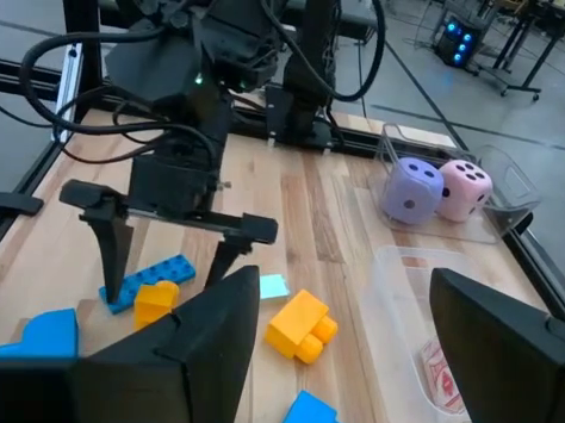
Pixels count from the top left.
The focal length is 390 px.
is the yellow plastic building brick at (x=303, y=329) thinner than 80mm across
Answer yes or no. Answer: yes
